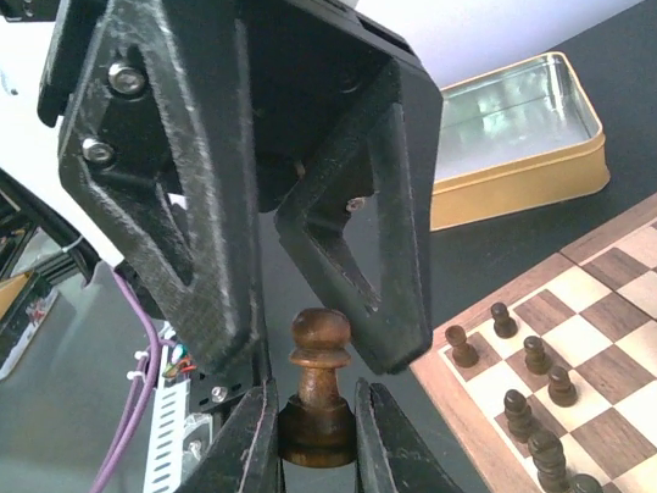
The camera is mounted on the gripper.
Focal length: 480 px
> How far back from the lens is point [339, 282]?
0.127 m
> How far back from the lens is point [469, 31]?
0.682 m
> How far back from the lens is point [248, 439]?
0.068 m
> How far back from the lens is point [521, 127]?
0.547 m
